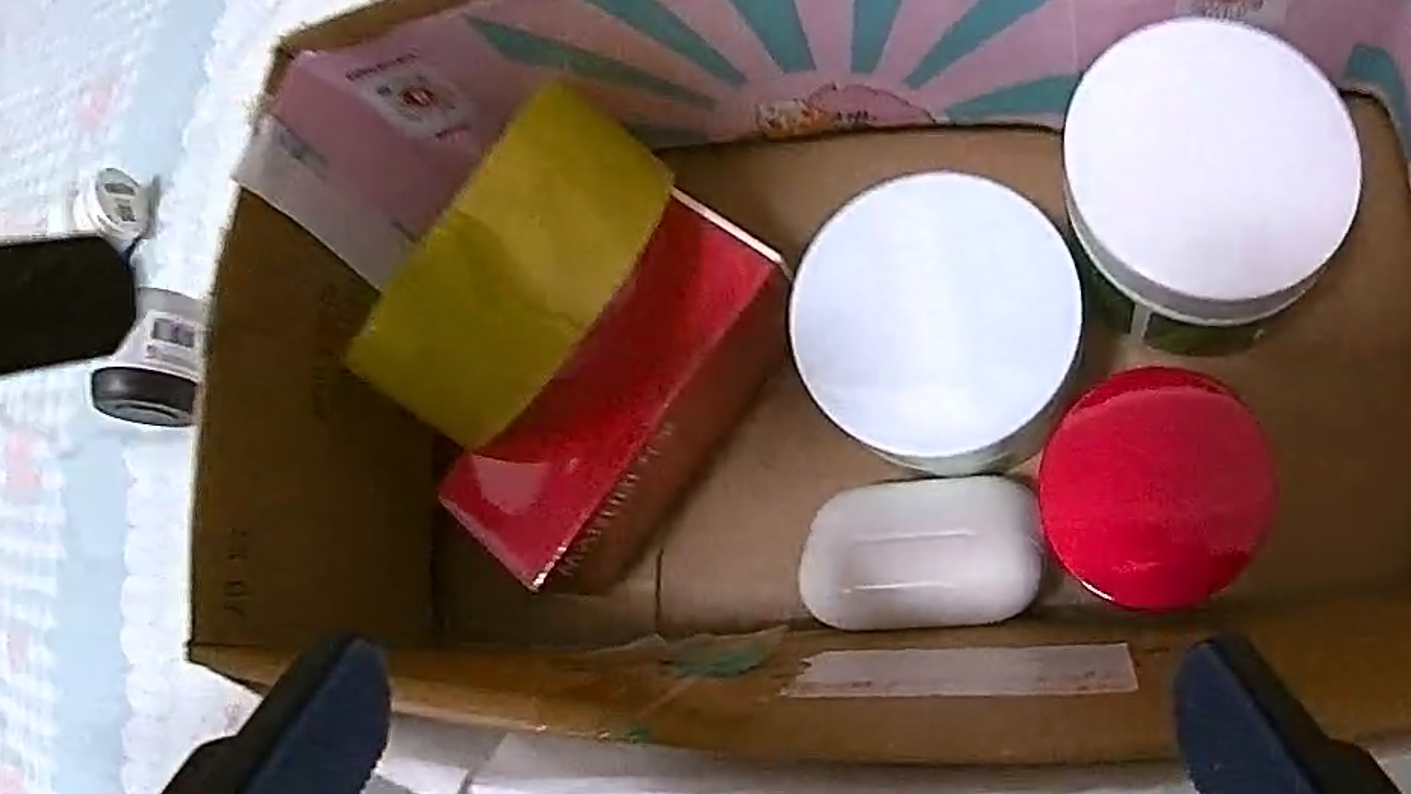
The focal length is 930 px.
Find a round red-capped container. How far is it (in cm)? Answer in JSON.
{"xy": [1154, 488], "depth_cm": 18.1}
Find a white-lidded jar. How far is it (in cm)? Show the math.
Position in the image: (936, 303)
Opposite edges: (876, 452), (997, 184)
Apparent span = √((997 − 876)² + (452 − 184)²) = 294 px
True span ≈ 6.9 cm
Distance from the camera = focal length × true span ÷ apparent span = 930 × 6.9 ÷ 294 = 21.8 cm
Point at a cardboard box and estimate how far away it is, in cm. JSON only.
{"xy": [314, 535], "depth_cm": 22.8}
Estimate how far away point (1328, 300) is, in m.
0.212
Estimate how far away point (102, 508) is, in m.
0.344
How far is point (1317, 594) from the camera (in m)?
0.197
